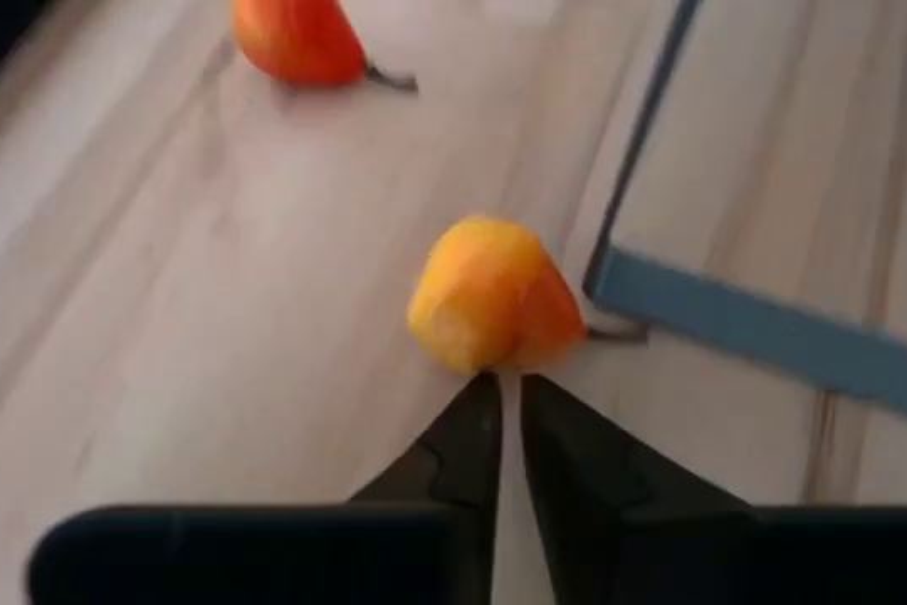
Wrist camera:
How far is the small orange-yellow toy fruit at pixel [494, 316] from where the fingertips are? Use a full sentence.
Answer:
The gap between the jaw tips and the small orange-yellow toy fruit at pixel [494, 316] is about 1.9 centimetres.
